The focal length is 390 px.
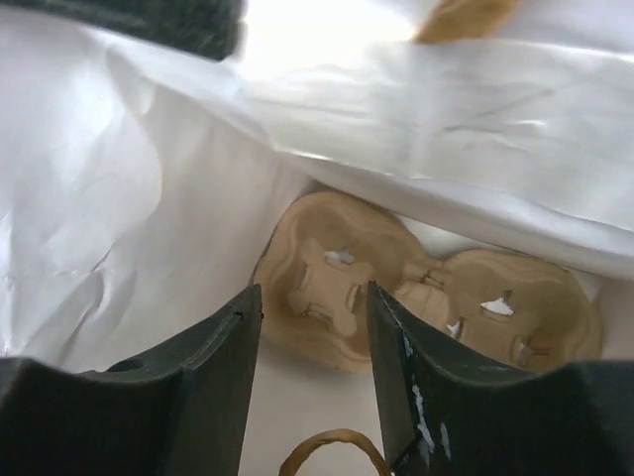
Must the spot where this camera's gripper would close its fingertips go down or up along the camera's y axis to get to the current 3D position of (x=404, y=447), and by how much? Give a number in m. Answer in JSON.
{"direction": "down", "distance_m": 0.027}

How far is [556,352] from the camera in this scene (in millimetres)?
154

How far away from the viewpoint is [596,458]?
32 millimetres

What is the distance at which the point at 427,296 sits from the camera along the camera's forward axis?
158mm

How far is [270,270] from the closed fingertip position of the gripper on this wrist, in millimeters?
24

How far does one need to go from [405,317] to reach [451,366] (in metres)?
0.033

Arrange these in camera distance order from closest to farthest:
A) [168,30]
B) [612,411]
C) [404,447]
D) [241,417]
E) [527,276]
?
[612,411]
[168,30]
[404,447]
[241,417]
[527,276]

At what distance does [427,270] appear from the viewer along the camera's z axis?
0.530ft

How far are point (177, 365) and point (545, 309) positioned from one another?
14.4cm

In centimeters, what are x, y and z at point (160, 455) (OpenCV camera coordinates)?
(-2.5, 3.4, 6.1)

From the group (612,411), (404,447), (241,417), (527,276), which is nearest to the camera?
(612,411)

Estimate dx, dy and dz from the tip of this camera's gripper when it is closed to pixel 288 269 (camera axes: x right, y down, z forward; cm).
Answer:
(-1.1, -0.8, 1.5)

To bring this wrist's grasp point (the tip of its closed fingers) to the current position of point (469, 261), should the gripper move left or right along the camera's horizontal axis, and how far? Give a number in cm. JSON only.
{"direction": "right", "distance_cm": 6.3}

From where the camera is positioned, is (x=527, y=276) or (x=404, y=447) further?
(x=527, y=276)

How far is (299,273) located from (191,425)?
101 millimetres

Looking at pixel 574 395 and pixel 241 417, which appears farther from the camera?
pixel 241 417

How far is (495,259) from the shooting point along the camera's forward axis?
157 millimetres

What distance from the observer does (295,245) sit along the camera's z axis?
16.5 cm

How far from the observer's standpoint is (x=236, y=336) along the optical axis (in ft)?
0.337

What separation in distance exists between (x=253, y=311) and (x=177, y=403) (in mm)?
64

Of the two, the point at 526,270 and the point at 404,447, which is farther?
the point at 526,270

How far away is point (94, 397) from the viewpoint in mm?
44

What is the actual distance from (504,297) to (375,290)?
6.1cm

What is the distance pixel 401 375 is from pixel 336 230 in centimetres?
8.4

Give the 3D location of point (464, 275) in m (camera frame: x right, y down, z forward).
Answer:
(0.060, 0.013, 0.160)

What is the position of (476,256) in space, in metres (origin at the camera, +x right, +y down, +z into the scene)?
(0.065, 0.006, 0.158)

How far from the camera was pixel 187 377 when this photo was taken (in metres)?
0.067
